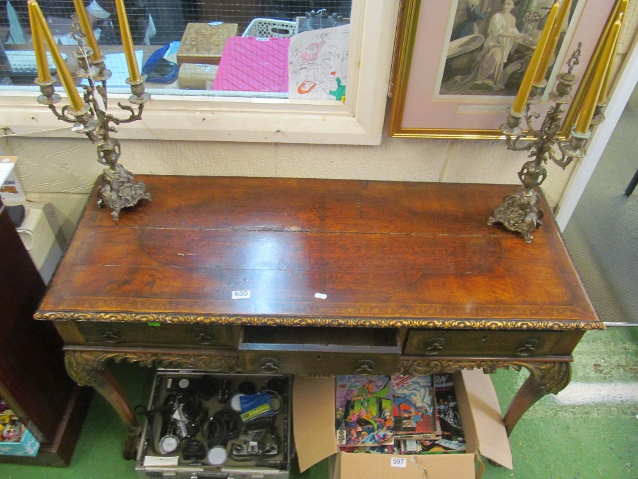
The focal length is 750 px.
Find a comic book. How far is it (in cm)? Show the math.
Location: (363, 410)
Edge pixels: (362, 375), (365, 445)
Apparent span = sqrt((365 - 362)^2 + (445 - 375)^2) = 70 px
Actual span ≈ 20.7 cm
Depth = focal length * actual span / apparent span = 750 * 20.7 / 70 = 221.8 cm
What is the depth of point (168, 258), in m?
1.875
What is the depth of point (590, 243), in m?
2.965
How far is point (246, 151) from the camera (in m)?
2.139
